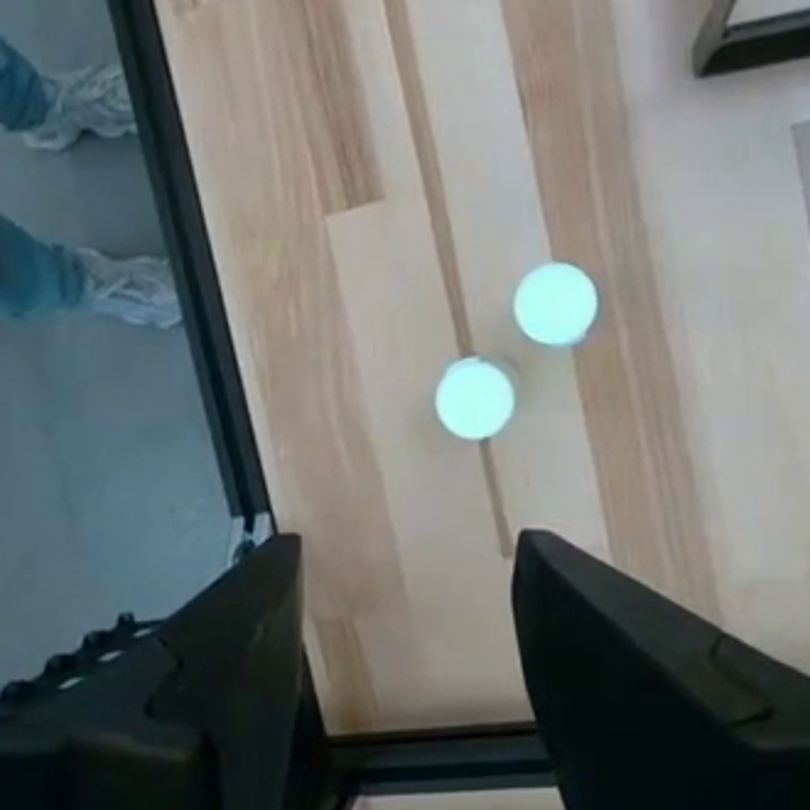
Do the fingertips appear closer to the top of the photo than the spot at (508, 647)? Yes.
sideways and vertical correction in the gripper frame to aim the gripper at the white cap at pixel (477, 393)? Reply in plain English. In the end effector's frame, pointing the fingers straight at the white cap at pixel (477, 393) calls for a shift of 3.8cm to the right and 2.7cm down.
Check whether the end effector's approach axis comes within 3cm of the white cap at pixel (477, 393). no
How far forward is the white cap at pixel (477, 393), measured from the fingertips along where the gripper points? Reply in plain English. Along where the gripper points, the separation between its tips and the white cap at pixel (477, 393) is 16.1cm.
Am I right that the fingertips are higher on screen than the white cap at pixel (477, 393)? No.
